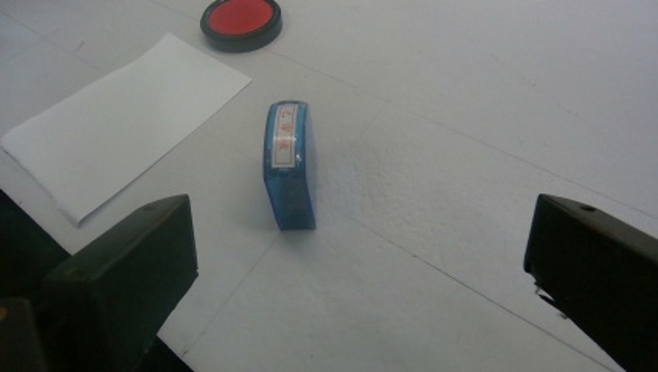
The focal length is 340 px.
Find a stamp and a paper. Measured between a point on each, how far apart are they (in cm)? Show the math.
Stamp: at (290, 163), depth ~ 15.0 cm
Paper: at (117, 126), depth ~ 24.3 cm
Gap across the image ~ 14.0 cm
Depth gap = 24.3 - 15.0 = 9.3 cm
Distance = sqrt(gap across the image**2 + depth gap**2) = sqrt(14.0**2 + 9.3**2) = 16.8 cm
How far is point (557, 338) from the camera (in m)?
0.157
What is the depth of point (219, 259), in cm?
18.7
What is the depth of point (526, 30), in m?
0.274
